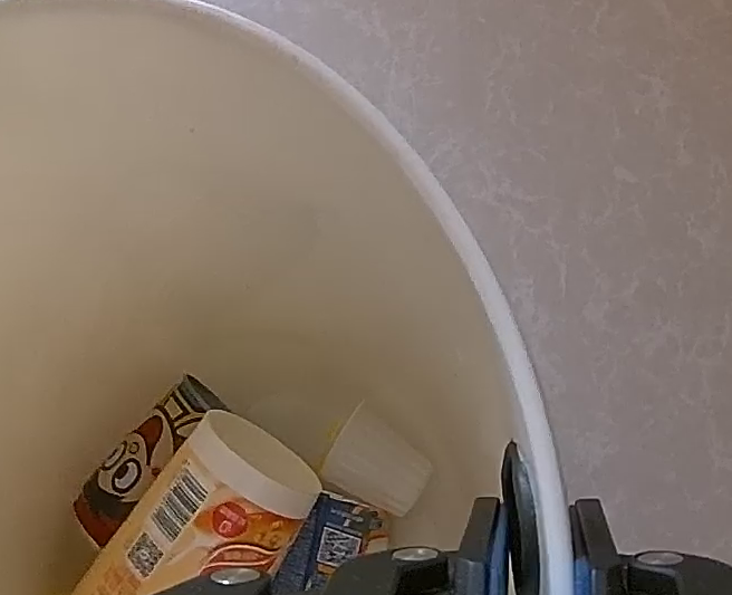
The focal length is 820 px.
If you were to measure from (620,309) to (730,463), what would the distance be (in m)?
0.078

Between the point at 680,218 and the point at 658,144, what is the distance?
3.6 cm

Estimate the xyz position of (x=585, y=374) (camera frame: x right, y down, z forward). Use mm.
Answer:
(87, 30, 319)

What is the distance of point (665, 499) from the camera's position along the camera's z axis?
301 millimetres

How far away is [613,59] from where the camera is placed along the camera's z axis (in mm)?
358

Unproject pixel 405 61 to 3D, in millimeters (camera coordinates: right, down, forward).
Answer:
(16, -108, 368)

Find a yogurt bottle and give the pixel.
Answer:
[196,534]

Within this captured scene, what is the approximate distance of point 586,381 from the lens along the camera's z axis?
12.51 inches

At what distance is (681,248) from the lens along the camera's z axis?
33.0 cm

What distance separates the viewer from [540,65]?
36.0cm

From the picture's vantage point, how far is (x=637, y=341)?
320mm

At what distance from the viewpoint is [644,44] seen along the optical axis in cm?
35.9

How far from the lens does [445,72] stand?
364 mm

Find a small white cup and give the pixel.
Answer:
(375, 456)
